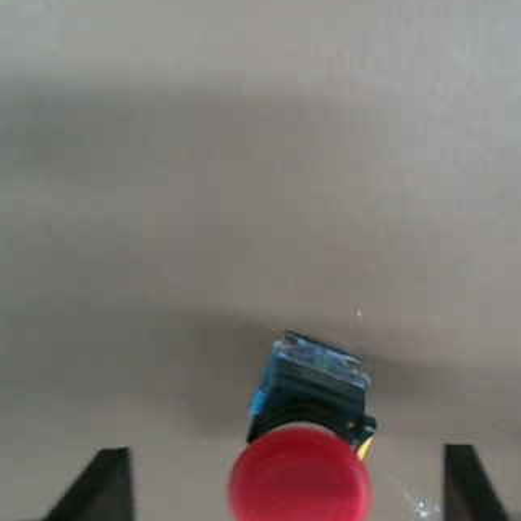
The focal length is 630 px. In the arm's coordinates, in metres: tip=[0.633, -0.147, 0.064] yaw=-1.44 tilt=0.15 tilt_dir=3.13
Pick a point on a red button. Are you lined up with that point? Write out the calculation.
Red button: at (300, 484)
Going straight down, the gripper lands at: (290, 460)
Gap right in the picture ≈ 0.002 m
Gap up in the picture ≈ -0.006 m
Picture right, in the arm's axes = (cos(yaw), sin(yaw)) = (cos(-1.44), sin(-1.44)) = (0.130, -0.991)
Picture up, in the arm's axes = (-sin(yaw), cos(yaw)) = (0.991, 0.130)
Move = gap right × picture right + gap up × picture up = 0.002 × (0.130, -0.991) + (-0.006) × (0.991, 0.130) = (-0.006, -0.003) m
Target = tip + move = (0.633, -0.147) + (-0.006, -0.003) = (0.627, -0.150) m
Length of the move = √((-0.006)² + (-0.003)²) = 0.007 m
Lined up (within 0.02 m)? 0.007 < 0.02, so yes
